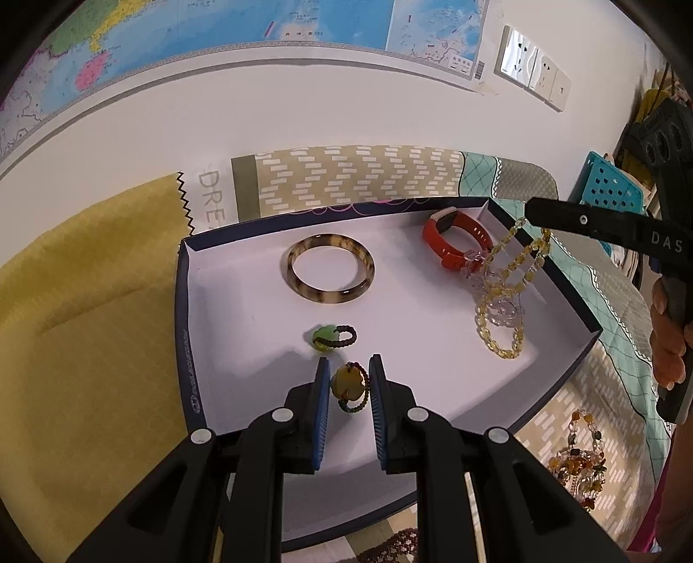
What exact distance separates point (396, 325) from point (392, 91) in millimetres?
245

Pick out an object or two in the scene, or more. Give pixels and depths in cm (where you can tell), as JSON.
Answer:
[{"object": "orange watch", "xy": [455, 238]}, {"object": "dark-rimmed box", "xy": [184, 328], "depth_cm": 12.4}, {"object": "tortoiseshell bangle", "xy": [330, 273]}, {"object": "green ring", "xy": [330, 334]}, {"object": "patterned bedspread", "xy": [368, 182], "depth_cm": 27.4}, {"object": "yellow cloth", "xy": [87, 303]}]

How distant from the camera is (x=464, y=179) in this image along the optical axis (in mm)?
326

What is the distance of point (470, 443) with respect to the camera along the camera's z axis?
0.07m

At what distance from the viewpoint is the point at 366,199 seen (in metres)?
0.29

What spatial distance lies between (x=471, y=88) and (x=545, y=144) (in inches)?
10.84

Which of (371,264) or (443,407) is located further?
(371,264)

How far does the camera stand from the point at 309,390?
9.6cm

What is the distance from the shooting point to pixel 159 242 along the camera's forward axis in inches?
7.70

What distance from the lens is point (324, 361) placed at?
0.380 ft

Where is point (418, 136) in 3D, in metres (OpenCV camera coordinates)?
(0.088, -0.200, 0.273)

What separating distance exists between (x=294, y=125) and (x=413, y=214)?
0.14 m

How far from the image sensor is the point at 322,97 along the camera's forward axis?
201 mm

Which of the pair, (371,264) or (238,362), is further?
(371,264)

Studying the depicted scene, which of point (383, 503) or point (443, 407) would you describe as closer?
point (383, 503)

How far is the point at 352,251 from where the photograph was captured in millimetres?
200

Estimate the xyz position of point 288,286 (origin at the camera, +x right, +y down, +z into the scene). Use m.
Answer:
(-0.039, -0.009, 0.175)

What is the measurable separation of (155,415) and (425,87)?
0.38 m
